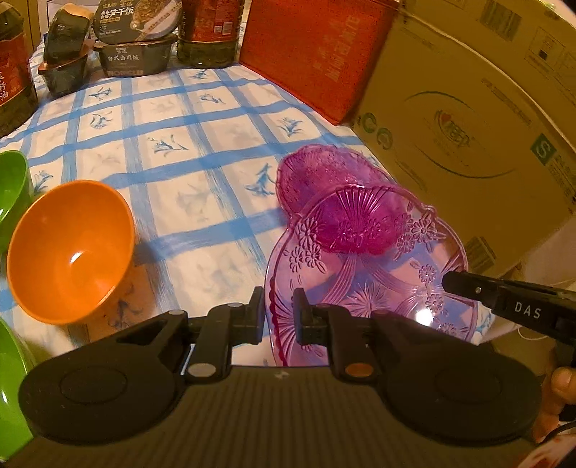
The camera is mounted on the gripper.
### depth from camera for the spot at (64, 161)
around 318 mm

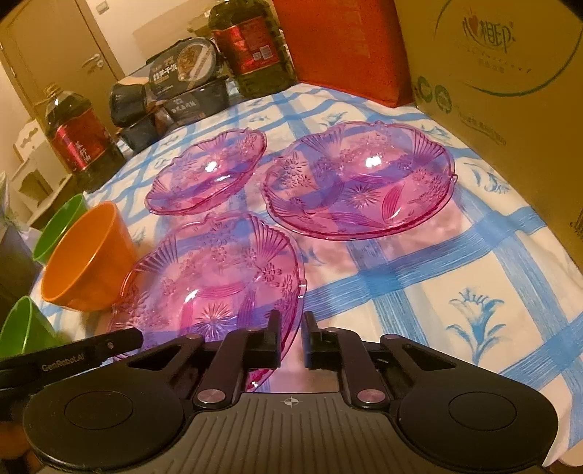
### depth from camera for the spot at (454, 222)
around 210 mm

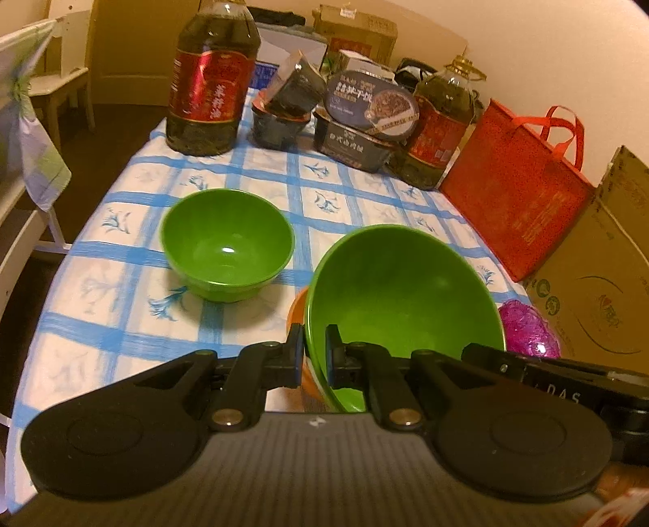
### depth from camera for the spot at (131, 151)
around 1237 mm

